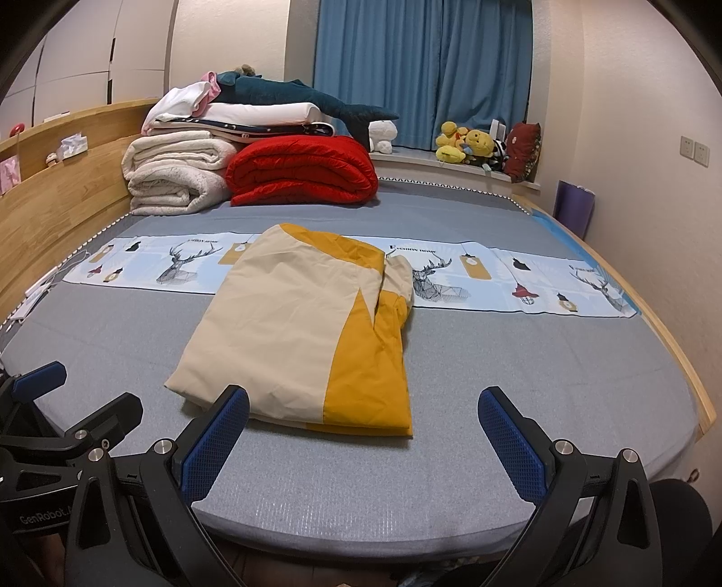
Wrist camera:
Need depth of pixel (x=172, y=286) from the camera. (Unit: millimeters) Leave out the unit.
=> 523
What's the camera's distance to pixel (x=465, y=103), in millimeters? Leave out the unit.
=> 1609
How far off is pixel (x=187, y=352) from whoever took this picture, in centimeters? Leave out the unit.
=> 29.3
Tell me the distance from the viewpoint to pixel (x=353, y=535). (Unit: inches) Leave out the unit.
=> 7.9
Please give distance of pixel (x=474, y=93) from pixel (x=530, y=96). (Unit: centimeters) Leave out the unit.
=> 54.5
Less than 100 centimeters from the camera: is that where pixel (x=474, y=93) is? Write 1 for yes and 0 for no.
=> 0
